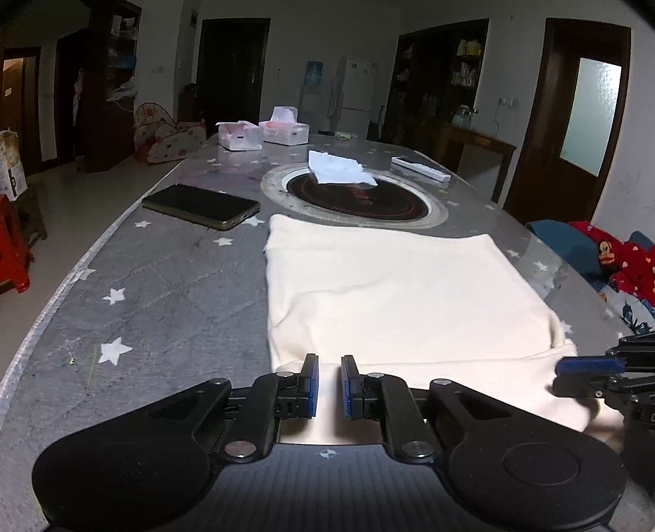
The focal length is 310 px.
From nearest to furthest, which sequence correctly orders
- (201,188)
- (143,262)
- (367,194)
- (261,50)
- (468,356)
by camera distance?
(468,356) → (143,262) → (201,188) → (367,194) → (261,50)

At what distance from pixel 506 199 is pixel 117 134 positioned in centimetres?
426.8

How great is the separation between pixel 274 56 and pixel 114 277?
493.4cm

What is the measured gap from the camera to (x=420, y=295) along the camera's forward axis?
0.854ft

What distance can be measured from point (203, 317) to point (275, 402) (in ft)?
0.477

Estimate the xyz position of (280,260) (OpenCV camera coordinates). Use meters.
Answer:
(-0.043, -0.025, 0.269)

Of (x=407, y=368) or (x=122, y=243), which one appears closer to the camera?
(x=407, y=368)

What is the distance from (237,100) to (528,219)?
4291 millimetres

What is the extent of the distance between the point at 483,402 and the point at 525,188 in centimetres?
269.7

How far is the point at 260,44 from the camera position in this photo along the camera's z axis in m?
3.465

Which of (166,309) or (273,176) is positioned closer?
(166,309)

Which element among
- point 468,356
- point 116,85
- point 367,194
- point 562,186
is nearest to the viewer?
point 468,356

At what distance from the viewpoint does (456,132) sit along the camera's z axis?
1914 mm

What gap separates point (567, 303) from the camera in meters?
0.306

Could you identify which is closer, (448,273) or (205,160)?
(448,273)

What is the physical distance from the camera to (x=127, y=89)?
258.7cm

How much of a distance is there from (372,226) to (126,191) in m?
2.626

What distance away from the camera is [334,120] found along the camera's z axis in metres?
4.171

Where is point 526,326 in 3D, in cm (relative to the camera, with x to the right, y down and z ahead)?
(18.5, 3.6, 24.2)

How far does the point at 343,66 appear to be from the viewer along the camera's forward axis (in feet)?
11.857

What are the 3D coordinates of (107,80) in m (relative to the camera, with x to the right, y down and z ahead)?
(-2.536, -2.365, 2.135)

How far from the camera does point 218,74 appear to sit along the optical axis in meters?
3.598

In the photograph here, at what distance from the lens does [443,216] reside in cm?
46.1
